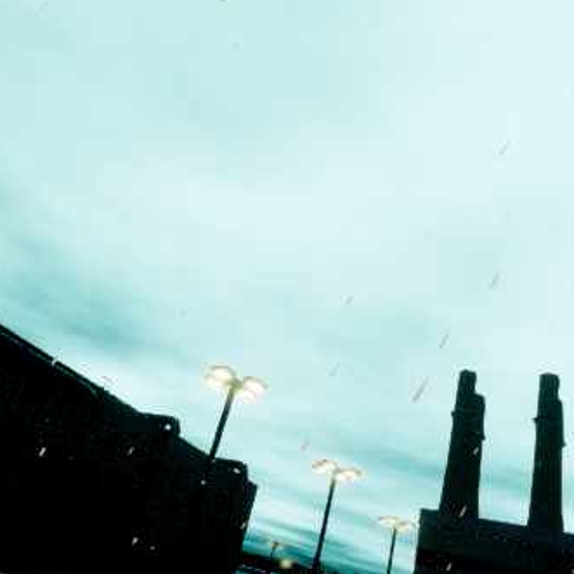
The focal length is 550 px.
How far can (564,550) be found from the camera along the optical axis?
31557 mm

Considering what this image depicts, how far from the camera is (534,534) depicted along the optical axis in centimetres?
3243

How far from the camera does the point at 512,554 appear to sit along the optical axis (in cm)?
3255

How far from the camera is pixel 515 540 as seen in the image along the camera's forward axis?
32.7m

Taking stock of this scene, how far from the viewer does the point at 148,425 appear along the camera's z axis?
50.8 m

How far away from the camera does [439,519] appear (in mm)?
35139
